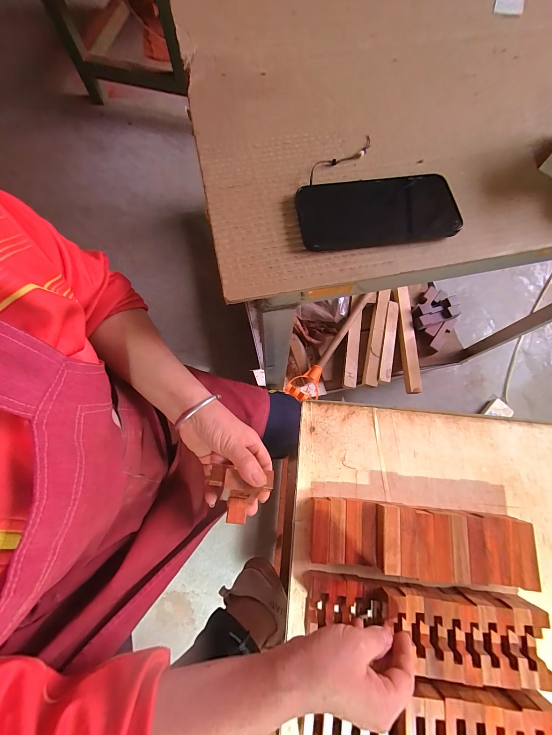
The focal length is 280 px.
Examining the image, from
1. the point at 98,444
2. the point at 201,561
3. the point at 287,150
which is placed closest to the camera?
the point at 98,444

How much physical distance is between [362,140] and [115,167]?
57.41 inches

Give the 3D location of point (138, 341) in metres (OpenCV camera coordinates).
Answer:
(-0.173, -0.033, 0.353)

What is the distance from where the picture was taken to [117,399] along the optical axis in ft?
1.201

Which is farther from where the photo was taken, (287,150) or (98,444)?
(287,150)

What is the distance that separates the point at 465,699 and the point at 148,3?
221.8cm

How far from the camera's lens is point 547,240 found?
11.77 inches

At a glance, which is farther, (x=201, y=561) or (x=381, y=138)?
(x=201, y=561)

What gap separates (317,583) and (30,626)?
0.327 meters

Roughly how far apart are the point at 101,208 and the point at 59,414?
144.3 cm

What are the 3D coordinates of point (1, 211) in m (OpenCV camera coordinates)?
(-0.177, -0.101, 0.181)

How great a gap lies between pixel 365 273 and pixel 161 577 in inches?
17.40

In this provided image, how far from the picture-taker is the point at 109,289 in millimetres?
341

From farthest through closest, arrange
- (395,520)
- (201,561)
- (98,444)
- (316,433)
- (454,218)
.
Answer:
(201,561) > (316,433) > (395,520) > (454,218) > (98,444)

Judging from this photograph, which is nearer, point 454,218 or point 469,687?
point 454,218

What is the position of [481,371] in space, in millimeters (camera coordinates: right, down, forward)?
(789, 14, 1079)

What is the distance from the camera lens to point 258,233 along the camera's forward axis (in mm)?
291

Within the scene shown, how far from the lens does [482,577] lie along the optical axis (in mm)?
357

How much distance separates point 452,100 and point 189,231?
1075 millimetres

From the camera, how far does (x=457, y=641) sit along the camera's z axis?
34.8cm

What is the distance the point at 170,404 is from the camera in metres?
0.360

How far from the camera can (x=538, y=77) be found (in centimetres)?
37.8

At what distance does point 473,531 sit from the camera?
0.374 metres
